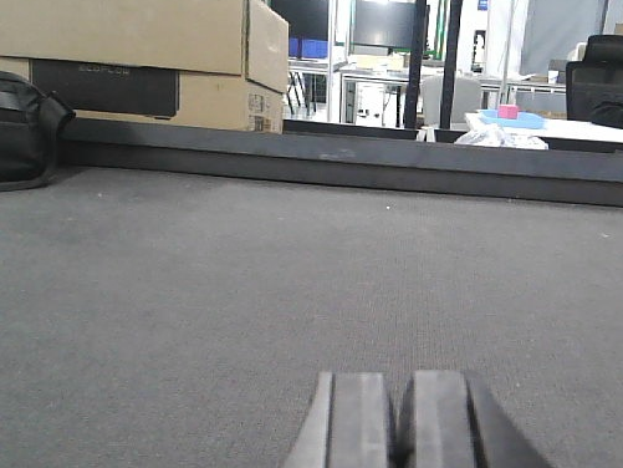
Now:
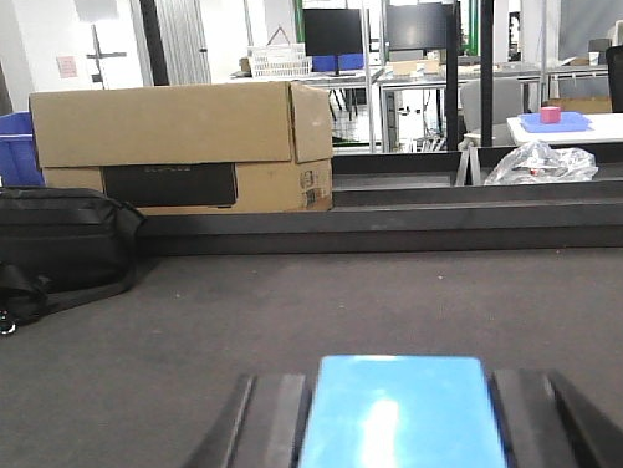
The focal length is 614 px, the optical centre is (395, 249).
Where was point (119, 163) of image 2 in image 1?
[51, 57]
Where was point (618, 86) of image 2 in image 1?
[575, 99]
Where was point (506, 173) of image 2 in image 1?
hidden
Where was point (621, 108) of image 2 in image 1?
[575, 117]
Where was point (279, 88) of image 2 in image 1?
out of view
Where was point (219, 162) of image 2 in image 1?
[162, 68]
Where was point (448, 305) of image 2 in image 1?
[393, 228]
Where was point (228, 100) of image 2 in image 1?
[179, 1]
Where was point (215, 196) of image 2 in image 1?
[154, 105]
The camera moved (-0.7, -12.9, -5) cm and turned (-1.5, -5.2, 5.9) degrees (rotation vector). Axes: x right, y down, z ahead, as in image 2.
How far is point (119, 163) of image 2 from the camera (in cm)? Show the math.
Same point in image 1: (51, 57)
Lens distortion: small
With the camera's turn undone = (51, 57) rotated by (1.5, 5.2, -5.9) degrees = (101, 81)
Parallax in y = 81 - 163 = -82 px
Pixels from centre = 81 - 249 = -168 px
Depth = (focal length × move down - pixels from centre × move ahead) / parallax = (614 × (-12.9) - (-168) × (-5)) / (-82) = (-7920.6 - 840) / (-82) = -8760.6 / (-82) = 106.8 cm
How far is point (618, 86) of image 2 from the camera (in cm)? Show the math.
Same point in image 1: (575, 99)
Lens distortion: small
With the camera's turn undone = (575, 99) rotated by (1.5, 5.2, -5.9) degrees = (621, 56)
Parallax in y = 56 - 86 = -30 px
Pixels from centre = 56 - 249 = -193 px
Depth = (focal length × move down - pixels from centre × move ahead) / parallax = (614 × (-12.9) - (-193) × (-5)) / (-30) = (-7920.6 - 965) / (-30) = -8885.6 / (-30) = 296.2 cm
